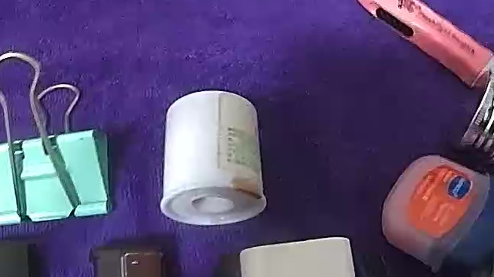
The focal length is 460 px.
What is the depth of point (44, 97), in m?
0.152
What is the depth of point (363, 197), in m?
0.152
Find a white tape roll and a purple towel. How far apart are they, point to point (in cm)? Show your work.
White tape roll: at (213, 157), depth ≈ 12.1 cm
Purple towel: at (186, 2), depth ≈ 17.8 cm
Difference in the image plane ≈ 6.6 cm
Depth difference = 17.8 - 12.1 = 5.7 cm
Total distance = √(difference in the image plane² + depth difference²) = √(6.6² + 5.7²) = 8.7 cm
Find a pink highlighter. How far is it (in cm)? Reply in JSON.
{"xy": [417, 25], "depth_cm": 18.0}
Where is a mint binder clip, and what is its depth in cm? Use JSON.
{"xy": [47, 171], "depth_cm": 12.6}
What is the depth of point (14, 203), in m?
0.125
